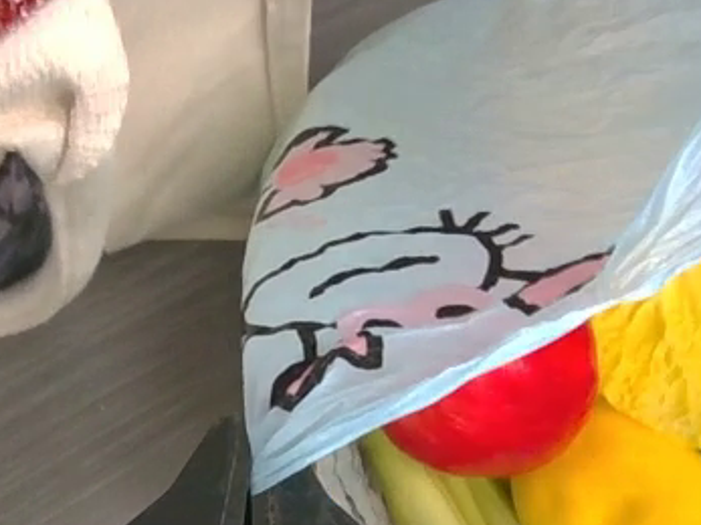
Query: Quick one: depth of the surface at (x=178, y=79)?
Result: It's roughly 0.250m from the lens.
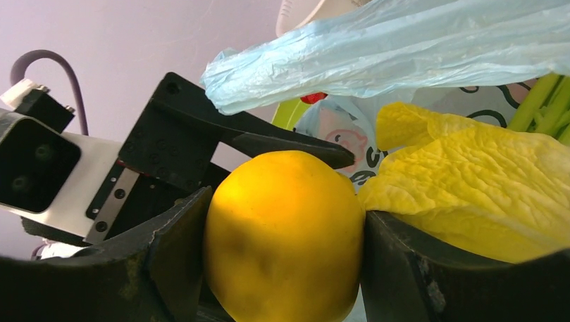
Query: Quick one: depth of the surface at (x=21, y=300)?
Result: It's roughly 0.043m from the lens.
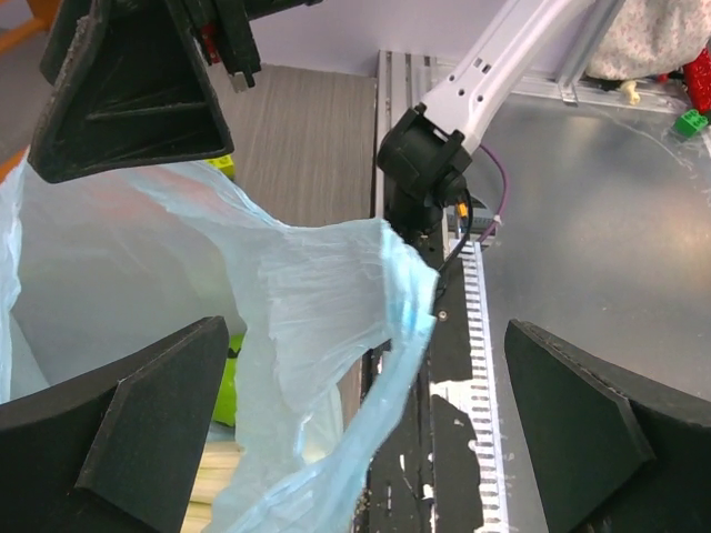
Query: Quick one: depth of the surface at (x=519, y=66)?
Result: It's roughly 0.434m from the lens.
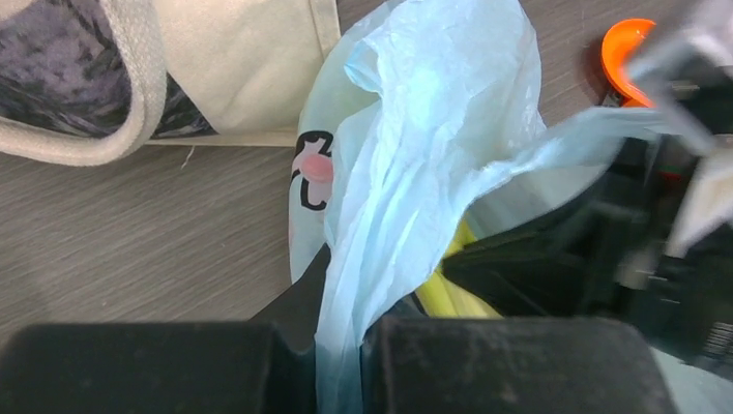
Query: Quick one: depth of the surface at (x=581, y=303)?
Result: It's roughly 0.193m from the lens.
